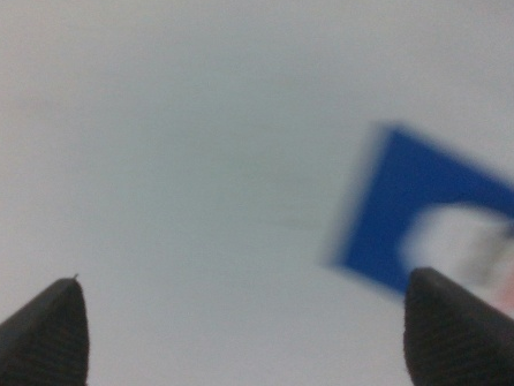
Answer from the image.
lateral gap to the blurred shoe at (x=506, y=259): right by 16.0 cm
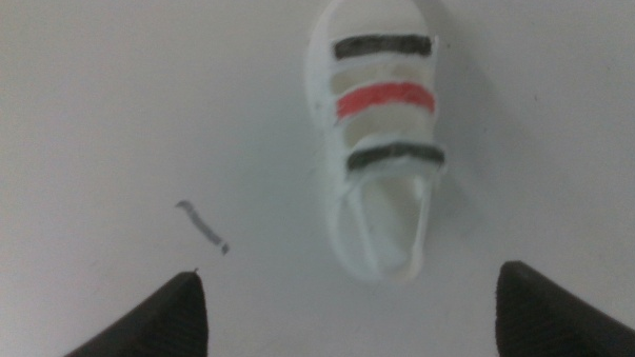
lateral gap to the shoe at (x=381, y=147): right by 1.3 cm
